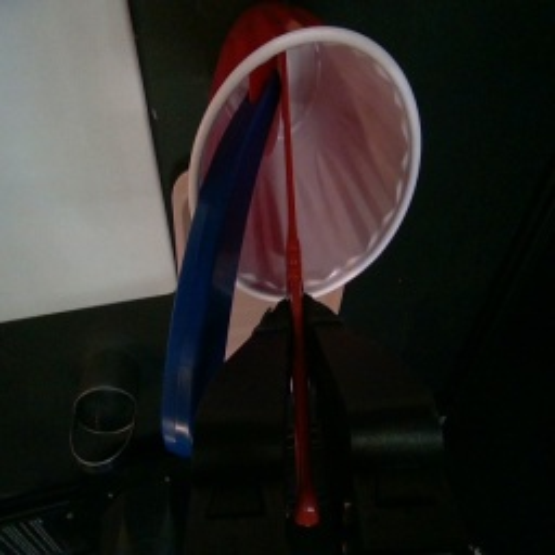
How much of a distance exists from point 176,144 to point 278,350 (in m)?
0.18

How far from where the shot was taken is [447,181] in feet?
1.02

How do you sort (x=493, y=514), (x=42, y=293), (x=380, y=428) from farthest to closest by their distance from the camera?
(x=493, y=514) → (x=42, y=293) → (x=380, y=428)

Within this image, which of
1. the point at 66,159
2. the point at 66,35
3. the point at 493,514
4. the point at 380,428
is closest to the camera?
the point at 380,428

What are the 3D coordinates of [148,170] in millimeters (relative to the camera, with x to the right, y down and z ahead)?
(-93, -58, 240)

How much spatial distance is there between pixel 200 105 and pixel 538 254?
0.38 m

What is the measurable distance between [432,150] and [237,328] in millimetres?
217

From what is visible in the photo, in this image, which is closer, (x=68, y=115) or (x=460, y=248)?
(x=68, y=115)

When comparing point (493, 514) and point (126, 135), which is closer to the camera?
point (126, 135)

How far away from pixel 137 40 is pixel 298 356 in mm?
177

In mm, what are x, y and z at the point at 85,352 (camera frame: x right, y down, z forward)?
(-181, 52, 314)

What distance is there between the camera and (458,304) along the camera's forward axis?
0.41 metres

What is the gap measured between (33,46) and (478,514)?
1.840 feet

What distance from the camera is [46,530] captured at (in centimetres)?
43.2

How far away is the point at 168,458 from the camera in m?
0.43

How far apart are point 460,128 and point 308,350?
0.25 m

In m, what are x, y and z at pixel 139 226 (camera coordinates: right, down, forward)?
(-0.108, -0.030, 0.261)

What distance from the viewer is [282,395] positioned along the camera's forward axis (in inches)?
3.15

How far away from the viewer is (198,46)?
0.686 feet

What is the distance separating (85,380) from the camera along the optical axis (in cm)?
30.8

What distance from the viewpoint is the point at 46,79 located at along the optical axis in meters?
0.20

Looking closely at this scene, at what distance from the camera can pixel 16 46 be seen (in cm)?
18.8
